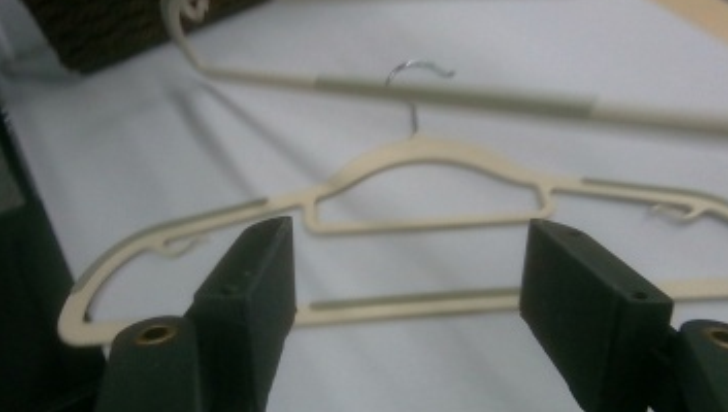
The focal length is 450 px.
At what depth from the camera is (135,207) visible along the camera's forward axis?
289mm

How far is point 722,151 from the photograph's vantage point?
307mm

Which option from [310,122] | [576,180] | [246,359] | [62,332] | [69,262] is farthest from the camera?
[310,122]

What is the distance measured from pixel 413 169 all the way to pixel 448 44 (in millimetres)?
135

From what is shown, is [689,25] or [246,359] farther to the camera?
[689,25]

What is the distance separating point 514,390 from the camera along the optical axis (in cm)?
22.6

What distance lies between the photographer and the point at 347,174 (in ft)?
0.980

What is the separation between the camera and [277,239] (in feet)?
0.296

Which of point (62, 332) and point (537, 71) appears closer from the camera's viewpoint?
point (62, 332)

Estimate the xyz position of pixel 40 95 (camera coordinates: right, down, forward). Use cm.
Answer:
(-24.7, -8.4, 34.4)

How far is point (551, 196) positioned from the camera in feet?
0.947

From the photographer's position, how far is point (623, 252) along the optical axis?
0.268m

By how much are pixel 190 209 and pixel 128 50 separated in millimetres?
164

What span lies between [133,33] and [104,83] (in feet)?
0.146

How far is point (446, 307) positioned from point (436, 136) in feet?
0.413

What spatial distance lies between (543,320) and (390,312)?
16.1 cm

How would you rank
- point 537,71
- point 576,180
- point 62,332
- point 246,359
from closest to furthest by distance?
point 246,359, point 62,332, point 576,180, point 537,71

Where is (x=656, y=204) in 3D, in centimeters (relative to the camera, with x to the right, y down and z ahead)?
(18.9, -0.1, 28.5)

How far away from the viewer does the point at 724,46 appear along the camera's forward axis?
366mm

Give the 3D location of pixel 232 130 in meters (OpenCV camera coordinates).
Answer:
(-0.094, -0.054, 0.323)

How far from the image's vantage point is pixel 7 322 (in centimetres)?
31.8

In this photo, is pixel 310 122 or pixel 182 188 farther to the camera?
pixel 310 122

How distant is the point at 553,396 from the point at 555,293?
0.551 feet
